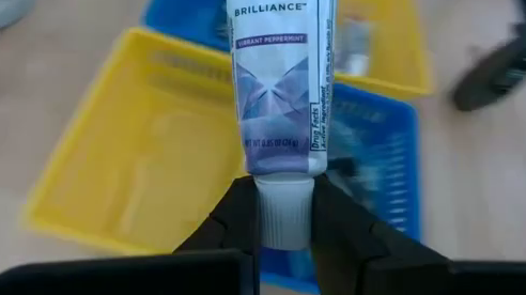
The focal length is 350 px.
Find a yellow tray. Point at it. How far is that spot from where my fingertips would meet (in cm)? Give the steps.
Where the fingertips would meet: pixel (284, 187), depth ≈ 11.0 cm
Yellow tray: pixel (145, 165), depth ≈ 26.5 cm
Forward = object depth − fingertip depth = 26.5 − 11.0 = 15.5 cm
Right of the fingertips ≈ -9.1 cm
Down from the fingertips ≈ 1.1 cm
Distance = √(forward² + right² + down²) = √(15.5² + (-9.1)² + 1.1²) = 18.0 cm
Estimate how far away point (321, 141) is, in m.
0.09
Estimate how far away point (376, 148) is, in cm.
29.7
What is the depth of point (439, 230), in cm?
29.0
